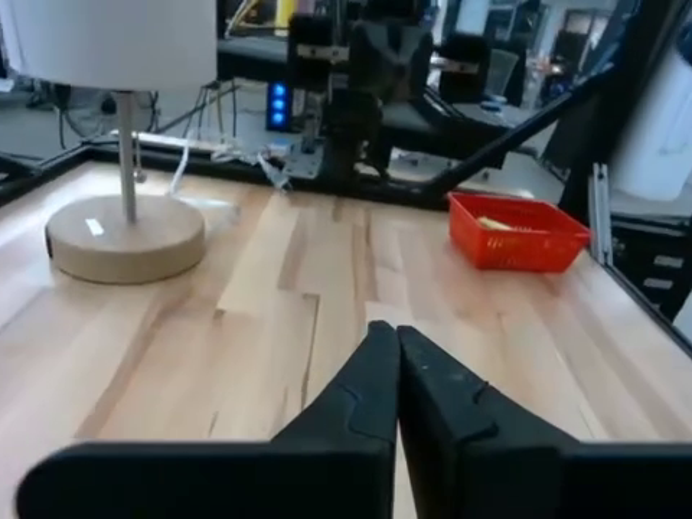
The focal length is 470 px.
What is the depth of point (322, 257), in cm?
51.7
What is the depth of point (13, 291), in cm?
37.7
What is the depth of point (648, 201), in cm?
374.3
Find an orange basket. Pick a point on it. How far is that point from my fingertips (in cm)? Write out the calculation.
Where the fingertips would meet: pixel (396, 345), depth ≈ 11.0 cm
Orange basket: pixel (539, 247), depth ≈ 54.8 cm
Forward = object depth - fingertip depth = 54.8 - 11.0 = 43.8 cm
Right of the fingertips ≈ 21.0 cm
Down from the fingertips ≈ -3.9 cm
Total distance = √(forward² + right² + down²) = √(43.8² + 21.0² + (-3.9)²) = 48.7 cm
